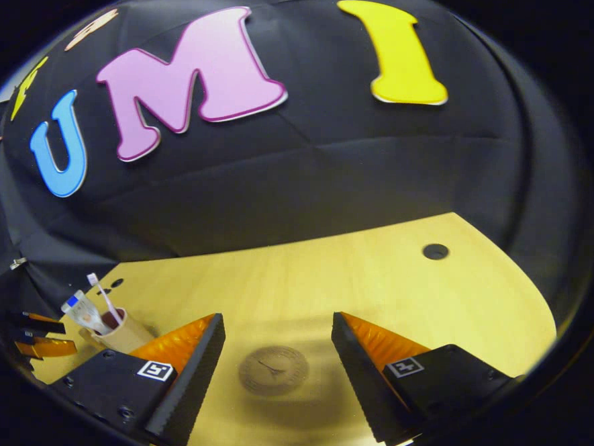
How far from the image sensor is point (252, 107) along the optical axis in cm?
31.0

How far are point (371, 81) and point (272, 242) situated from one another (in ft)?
1.435

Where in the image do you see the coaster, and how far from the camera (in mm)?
(274, 371), 204 mm

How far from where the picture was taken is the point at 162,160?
0.348m

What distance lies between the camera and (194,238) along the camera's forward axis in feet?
1.577

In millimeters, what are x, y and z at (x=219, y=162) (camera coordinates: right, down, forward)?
(-140, -128, 366)

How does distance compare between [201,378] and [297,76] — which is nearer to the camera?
[201,378]

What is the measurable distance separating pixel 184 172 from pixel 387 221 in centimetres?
44.6

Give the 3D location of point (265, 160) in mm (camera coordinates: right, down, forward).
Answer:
(-55, -128, 374)

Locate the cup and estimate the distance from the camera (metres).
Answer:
(123,332), 0.178 metres

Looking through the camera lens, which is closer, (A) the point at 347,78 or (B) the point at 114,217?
(A) the point at 347,78

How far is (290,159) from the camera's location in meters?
0.376

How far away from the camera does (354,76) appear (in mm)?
284

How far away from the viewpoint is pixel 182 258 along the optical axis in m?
0.518

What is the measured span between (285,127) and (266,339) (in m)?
0.378

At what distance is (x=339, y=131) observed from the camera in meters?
0.347

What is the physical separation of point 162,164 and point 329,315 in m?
0.428

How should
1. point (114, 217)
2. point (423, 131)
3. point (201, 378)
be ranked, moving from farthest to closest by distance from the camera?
point (114, 217) → point (423, 131) → point (201, 378)

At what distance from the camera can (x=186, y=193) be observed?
1.314 feet
